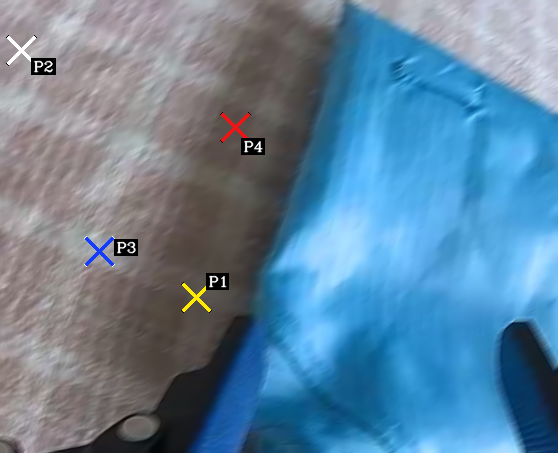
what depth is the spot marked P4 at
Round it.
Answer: around 20 cm
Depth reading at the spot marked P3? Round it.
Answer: around 17 cm
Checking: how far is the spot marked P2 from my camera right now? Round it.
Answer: around 18 cm
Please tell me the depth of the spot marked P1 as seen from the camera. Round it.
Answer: around 18 cm
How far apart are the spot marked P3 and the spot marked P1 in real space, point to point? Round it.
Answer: around 4 cm
